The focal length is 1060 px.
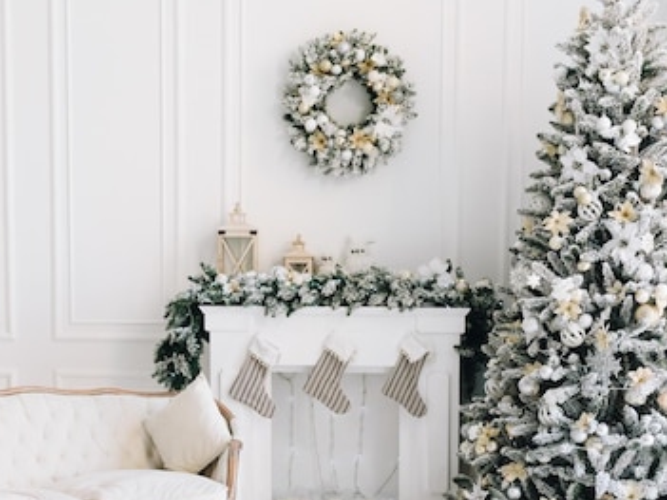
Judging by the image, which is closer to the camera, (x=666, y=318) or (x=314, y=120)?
(x=666, y=318)

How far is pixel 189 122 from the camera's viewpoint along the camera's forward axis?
18.7ft

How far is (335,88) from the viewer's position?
18.2 ft

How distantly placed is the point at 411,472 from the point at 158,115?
228 cm

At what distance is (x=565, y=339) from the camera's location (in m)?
4.29

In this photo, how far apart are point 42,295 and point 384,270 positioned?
1841 mm

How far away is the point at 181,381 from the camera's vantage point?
17.3 ft

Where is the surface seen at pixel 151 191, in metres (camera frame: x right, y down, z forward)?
(-0.96, -0.31, 5.70)

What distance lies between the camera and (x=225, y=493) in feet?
14.4

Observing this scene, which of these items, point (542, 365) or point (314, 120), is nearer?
point (542, 365)

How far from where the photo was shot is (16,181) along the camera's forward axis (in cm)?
578

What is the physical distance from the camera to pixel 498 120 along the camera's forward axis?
5.51 metres

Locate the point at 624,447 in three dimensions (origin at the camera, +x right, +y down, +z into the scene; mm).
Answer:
(1188, 808, 4256)

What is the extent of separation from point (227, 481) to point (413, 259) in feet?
5.52

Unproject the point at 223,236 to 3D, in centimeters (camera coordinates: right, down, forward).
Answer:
(-56, -7, 548)

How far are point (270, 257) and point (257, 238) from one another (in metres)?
0.12

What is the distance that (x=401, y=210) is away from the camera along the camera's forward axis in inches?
219

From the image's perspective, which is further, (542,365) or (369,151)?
(369,151)

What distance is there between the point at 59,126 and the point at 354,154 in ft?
5.18

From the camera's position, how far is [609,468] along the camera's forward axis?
4265 millimetres

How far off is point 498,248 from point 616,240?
1.25 m
